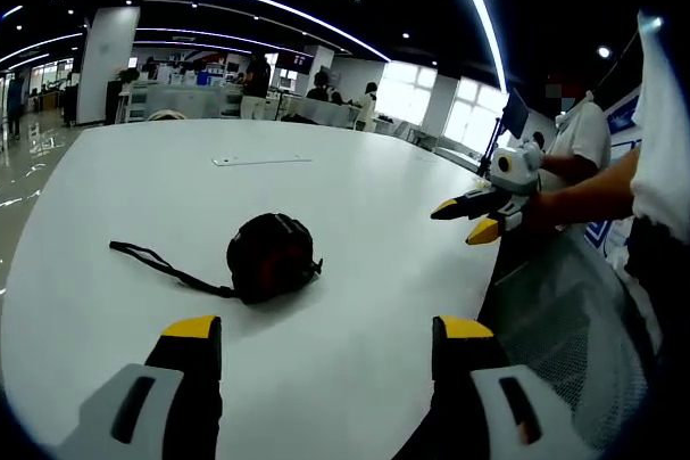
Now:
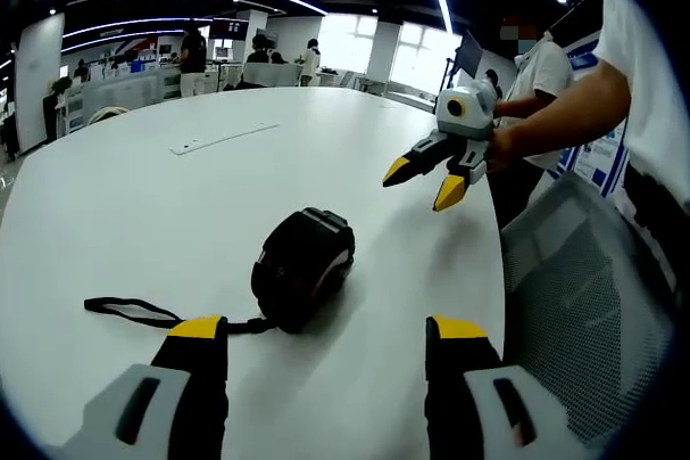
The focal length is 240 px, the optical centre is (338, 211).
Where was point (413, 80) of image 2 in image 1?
[464, 137]
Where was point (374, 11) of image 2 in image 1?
[434, 64]
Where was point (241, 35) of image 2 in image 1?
[305, 69]
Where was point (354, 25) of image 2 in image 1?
[414, 75]
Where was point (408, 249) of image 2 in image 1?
[383, 277]
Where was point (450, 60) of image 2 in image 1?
[498, 120]
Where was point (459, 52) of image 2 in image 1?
[506, 111]
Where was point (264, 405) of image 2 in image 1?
hidden
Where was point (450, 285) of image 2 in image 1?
[411, 315]
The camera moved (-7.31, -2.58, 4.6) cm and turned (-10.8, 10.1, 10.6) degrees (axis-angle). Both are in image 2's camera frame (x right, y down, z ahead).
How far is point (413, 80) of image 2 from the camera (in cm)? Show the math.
Match in image 1: (464, 137)
Lens distortion: too large to triangulate
Estimated depth ≈ 495.0 cm
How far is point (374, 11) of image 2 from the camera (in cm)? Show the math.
Match in image 1: (434, 64)
Lens distortion: too large to triangulate
Estimated depth ≈ 451.9 cm
